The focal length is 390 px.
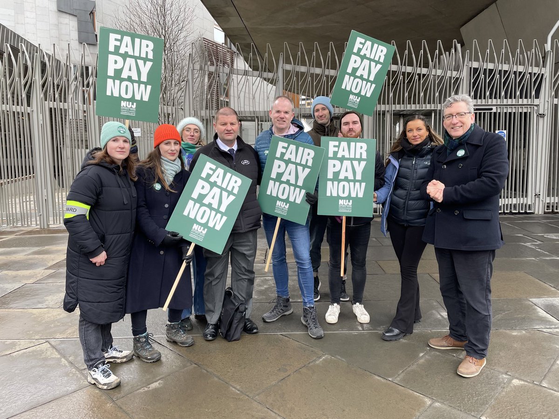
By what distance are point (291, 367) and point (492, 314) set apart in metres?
2.25

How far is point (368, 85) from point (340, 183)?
3.60ft

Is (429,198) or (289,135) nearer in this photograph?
(429,198)

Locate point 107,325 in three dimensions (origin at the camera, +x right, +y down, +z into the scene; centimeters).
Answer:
(-134, 90, 306)

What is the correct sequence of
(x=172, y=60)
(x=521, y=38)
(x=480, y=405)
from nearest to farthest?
(x=480, y=405), (x=521, y=38), (x=172, y=60)

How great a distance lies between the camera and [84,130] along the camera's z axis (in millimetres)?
8516

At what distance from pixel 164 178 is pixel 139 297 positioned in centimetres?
97

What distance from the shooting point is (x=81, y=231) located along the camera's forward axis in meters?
2.62

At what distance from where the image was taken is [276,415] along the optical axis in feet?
8.17

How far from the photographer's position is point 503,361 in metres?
3.05

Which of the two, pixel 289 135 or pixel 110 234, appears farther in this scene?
pixel 289 135

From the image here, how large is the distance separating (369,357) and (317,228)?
1.64 m

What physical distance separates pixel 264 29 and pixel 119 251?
1362 centimetres

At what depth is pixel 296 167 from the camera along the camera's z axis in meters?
3.58

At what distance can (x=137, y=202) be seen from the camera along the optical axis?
3090mm

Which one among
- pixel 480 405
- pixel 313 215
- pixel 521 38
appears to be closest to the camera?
pixel 480 405

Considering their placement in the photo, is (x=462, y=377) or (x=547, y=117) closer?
(x=462, y=377)

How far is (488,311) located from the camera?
9.66 feet

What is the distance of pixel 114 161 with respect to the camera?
2906mm

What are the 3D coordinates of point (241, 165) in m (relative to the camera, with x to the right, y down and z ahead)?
(-0.35, -0.39, 3.55)

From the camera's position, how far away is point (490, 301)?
2961 mm

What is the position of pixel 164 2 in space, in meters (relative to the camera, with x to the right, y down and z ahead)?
(-4.37, -7.87, 14.91)

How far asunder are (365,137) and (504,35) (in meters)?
7.11
